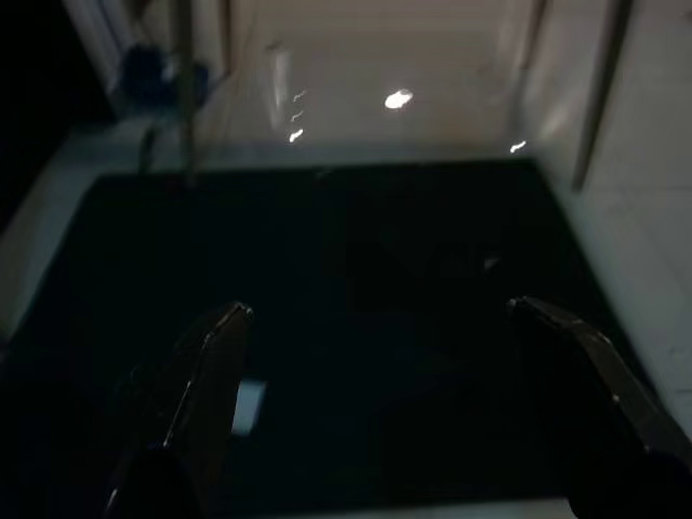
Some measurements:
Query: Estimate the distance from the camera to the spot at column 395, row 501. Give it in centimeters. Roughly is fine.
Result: 76
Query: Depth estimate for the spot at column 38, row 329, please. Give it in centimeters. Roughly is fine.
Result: 94
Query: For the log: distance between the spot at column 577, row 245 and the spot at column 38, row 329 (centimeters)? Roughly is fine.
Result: 122
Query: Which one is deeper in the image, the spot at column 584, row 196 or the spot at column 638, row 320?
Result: spot at column 584, row 196
